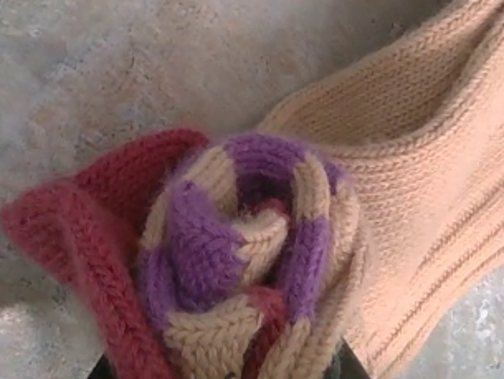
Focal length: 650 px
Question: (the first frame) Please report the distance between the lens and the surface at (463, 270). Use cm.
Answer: 14.3 cm

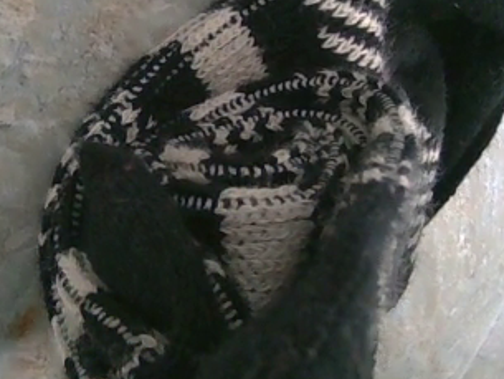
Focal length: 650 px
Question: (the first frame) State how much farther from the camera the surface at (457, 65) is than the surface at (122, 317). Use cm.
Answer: 4.1 cm

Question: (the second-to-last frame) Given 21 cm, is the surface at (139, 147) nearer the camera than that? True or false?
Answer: true

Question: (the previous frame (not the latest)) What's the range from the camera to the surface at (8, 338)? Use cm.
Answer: 10.4 cm

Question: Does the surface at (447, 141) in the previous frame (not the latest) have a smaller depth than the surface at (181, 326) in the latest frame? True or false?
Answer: false

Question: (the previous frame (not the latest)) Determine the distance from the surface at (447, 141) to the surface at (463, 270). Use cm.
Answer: 4.1 cm

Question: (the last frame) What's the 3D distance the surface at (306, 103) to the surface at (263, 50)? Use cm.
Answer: 1.0 cm

